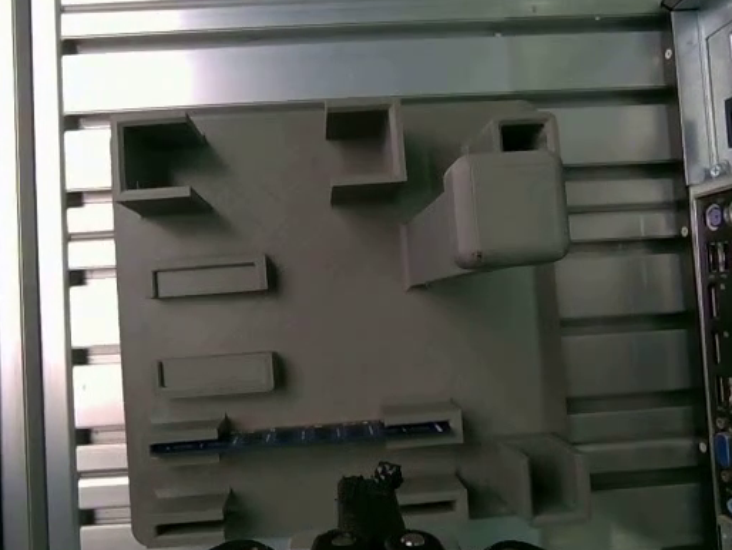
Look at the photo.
Input: hey which is further back, point (534, 180) or point (309, 180)
Output: point (309, 180)
Input: How far apart, point to point, are point (54, 140) and point (534, 180)? Round it. Write numbers in words.
Output: ten inches
Input: Roughly how far is point (312, 493) from point (309, 180) in the actual scene? Round it. Write numbers in words.
Output: six inches
Input: How far back from the lens is point (529, 359)? Round it. Write numbers in words.
Output: eleven inches
Input: Can you tell how far point (54, 140) is from the camera? Round it. Write numbers in words.
Output: eleven inches
Input: Determine whether point (312, 493) is positioned at a distance of less than 23 inches from the camera. (Y/N)
Output: Y
Input: Measure how far point (529, 359) and point (605, 12) are from each other. Round it. Write numbers in words.
Output: seven inches
Input: Where along the depth axis is point (605, 12), counting from the camera? Round it. Write numbers in words.
Output: twelve inches
